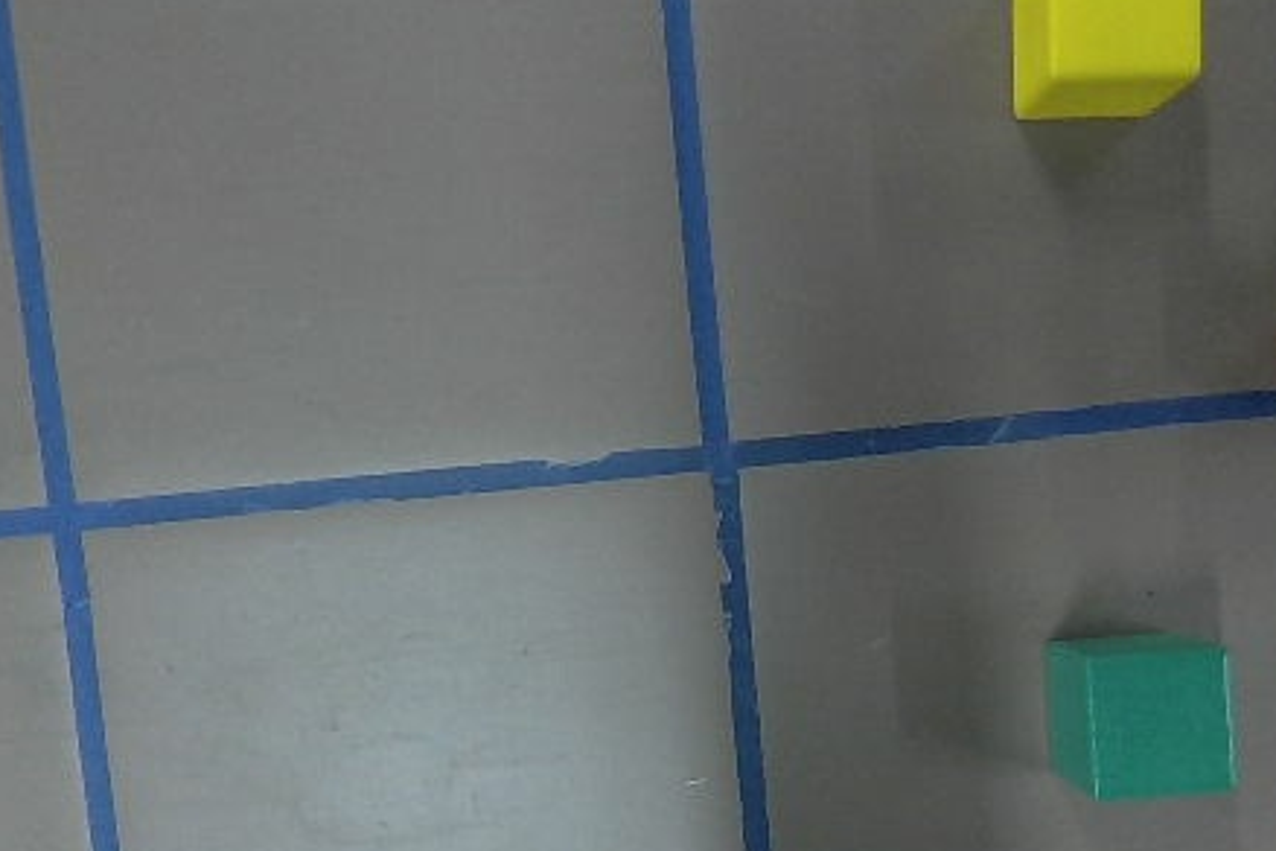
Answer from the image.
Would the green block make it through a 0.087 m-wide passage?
yes
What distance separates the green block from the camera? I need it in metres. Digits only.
0.450
